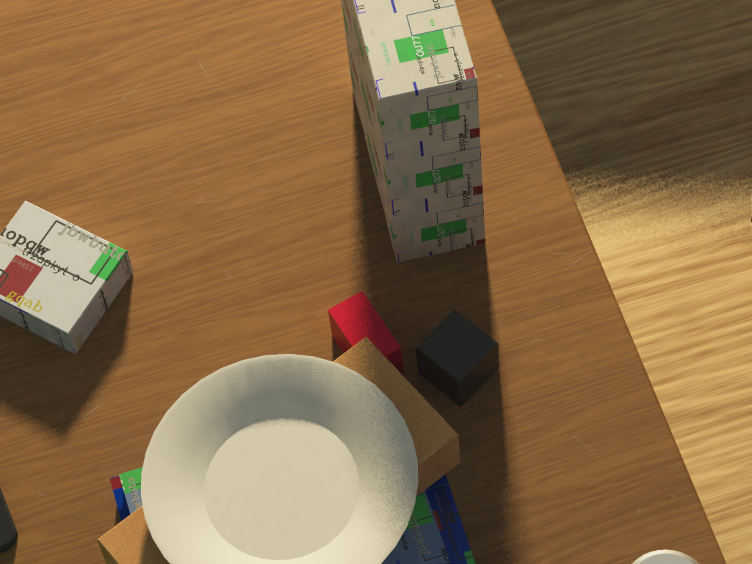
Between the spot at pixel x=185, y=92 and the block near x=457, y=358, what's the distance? 0.31 metres
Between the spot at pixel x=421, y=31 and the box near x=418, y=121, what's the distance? 0.06 metres
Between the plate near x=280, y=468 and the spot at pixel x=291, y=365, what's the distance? 0.07 metres
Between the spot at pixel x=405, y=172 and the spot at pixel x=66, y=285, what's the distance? 0.25 metres
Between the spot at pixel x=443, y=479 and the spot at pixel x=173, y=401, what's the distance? 0.20 metres
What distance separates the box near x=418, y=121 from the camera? 1.64 metres
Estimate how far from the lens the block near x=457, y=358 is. 1.71 metres
